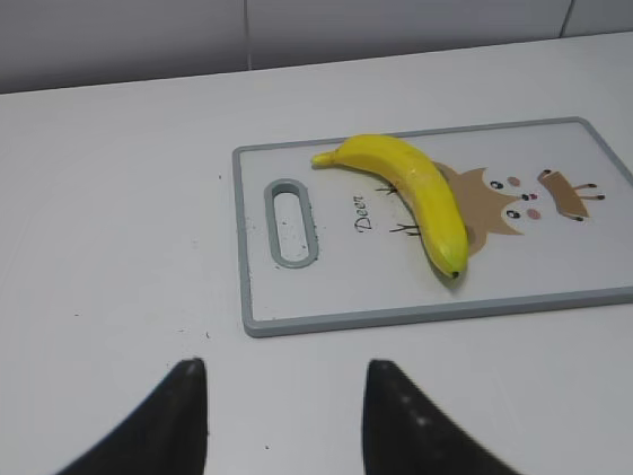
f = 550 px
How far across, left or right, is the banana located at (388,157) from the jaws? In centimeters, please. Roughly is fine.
10 centimeters right.
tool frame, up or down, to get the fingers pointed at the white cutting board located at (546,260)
Down.
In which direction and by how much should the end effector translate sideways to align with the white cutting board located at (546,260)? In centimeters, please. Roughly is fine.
22 centimeters right.
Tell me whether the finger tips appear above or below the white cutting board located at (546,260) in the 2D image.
Below.
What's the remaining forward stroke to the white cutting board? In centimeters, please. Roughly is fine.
Roughly 32 centimeters.
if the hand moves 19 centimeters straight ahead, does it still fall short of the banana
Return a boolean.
True
